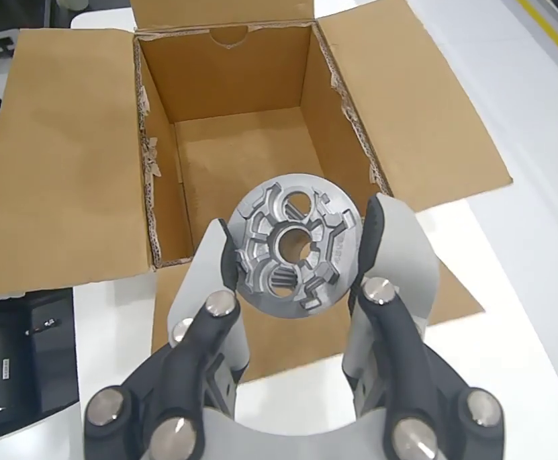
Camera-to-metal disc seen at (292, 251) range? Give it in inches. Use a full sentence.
The distance from the camera to the metal disc seen at (292, 251) is 4.9in.
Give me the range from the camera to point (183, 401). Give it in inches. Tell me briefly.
In camera coordinates, point (183, 401) has a depth of 2.7in.
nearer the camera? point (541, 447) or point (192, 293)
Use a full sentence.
For point (541, 447) versus point (192, 293), closer to the camera is point (192, 293).
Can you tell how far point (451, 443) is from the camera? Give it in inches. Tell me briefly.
Point (451, 443) has a depth from the camera of 2.6in.
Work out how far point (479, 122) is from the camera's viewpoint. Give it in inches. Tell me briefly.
Point (479, 122) appears at a camera distance of 12.8in.
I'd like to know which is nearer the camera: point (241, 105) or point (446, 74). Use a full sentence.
Of point (241, 105) and point (446, 74), the one in front from the camera's view is point (446, 74).
